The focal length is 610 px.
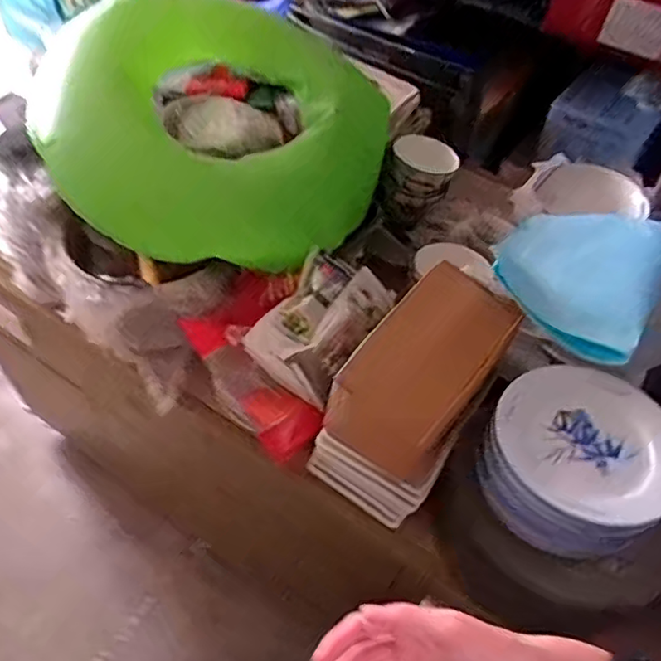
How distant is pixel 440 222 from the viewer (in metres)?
1.10

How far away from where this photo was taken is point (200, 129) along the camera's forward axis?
986mm

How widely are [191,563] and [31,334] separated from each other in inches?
28.99

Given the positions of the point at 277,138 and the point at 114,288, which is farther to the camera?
the point at 277,138

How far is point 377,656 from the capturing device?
1.468ft

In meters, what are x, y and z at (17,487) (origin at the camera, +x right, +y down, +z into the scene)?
(-0.986, 0.492, 1.840)

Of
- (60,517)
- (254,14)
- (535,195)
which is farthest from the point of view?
(60,517)

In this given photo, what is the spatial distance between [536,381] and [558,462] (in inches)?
4.17

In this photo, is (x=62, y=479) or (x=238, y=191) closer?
(x=238, y=191)

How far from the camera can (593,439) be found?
0.70 metres

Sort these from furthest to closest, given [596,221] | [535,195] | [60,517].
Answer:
[60,517], [535,195], [596,221]

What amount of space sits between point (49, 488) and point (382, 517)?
4.590 ft

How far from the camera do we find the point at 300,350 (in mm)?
809

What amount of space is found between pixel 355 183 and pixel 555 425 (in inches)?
21.89

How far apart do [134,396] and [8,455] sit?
105.0cm

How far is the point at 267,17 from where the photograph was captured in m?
1.03

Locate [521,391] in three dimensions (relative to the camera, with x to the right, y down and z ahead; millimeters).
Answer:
(224, 73, 734)

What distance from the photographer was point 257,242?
1.18 metres

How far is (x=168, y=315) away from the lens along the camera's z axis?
798mm

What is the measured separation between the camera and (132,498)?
162.7 centimetres

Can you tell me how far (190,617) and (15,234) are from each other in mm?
1068

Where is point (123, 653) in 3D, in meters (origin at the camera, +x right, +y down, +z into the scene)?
(-0.507, 0.795, 1.431)

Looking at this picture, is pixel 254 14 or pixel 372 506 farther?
pixel 254 14
